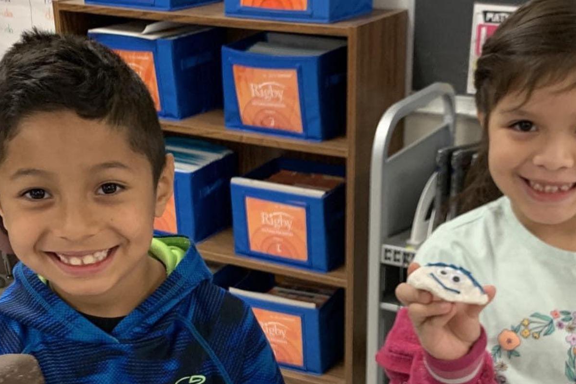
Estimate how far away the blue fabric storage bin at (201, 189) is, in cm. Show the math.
Edge pixels: (206, 141), (193, 241)
Physical size: about 32.6 cm
Size in pixels = sqrt((206 - 193)^2 + (241 - 141)^2) = 101 px
Focal length: about 820 px
Depth = focal length * physical size / size in pixels = 820 * 32.6 / 101 = 264.7 cm
